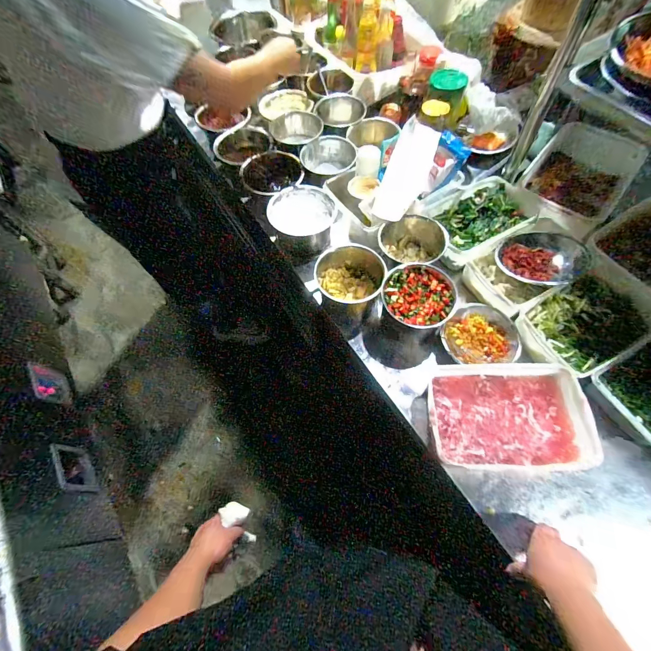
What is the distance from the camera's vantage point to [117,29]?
0.564m

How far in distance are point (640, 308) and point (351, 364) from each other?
0.606 m

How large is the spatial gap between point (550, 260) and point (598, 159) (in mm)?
450

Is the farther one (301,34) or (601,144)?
(301,34)

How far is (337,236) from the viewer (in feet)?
2.984

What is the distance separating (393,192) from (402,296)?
275 millimetres

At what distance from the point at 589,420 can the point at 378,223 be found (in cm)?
58.9

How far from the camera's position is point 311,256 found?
2.847ft

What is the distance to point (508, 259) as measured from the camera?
802mm

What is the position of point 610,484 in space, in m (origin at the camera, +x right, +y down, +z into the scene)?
(0.552, 0.309, 0.652)

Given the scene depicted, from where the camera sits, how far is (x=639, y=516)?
0.633 m

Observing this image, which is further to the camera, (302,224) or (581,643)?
(302,224)

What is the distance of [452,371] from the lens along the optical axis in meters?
0.732

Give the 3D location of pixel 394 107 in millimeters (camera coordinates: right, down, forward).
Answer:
(213, -679, 1047)

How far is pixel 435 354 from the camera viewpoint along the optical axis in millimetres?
767

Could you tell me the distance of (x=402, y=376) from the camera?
759 mm

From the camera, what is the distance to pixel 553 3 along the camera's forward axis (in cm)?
115.5

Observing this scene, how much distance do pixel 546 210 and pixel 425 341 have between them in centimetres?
47.0

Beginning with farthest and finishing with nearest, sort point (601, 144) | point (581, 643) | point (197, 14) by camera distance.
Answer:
point (197, 14) > point (601, 144) > point (581, 643)

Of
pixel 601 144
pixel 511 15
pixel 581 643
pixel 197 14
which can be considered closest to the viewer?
pixel 581 643

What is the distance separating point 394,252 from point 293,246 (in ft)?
0.867

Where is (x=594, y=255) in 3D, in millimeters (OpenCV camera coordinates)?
(600, -157, 751)

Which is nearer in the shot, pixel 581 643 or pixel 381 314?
pixel 581 643
